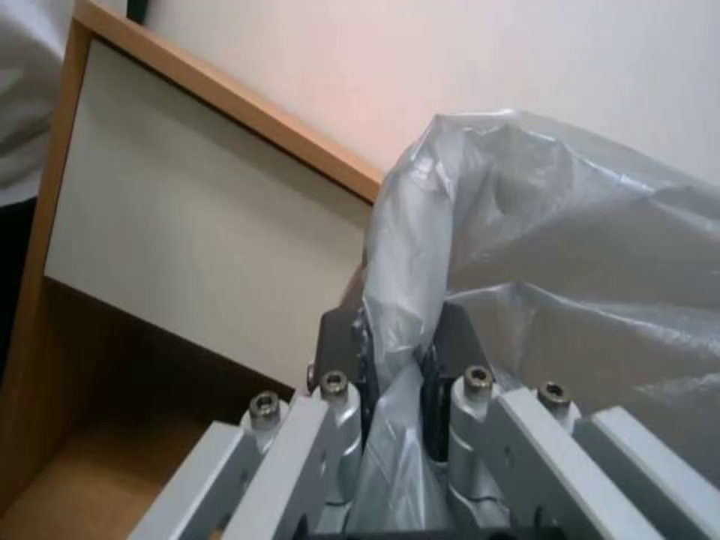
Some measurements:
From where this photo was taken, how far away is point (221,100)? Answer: Somewhere near 0.271 meters.
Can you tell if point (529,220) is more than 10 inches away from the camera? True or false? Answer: False
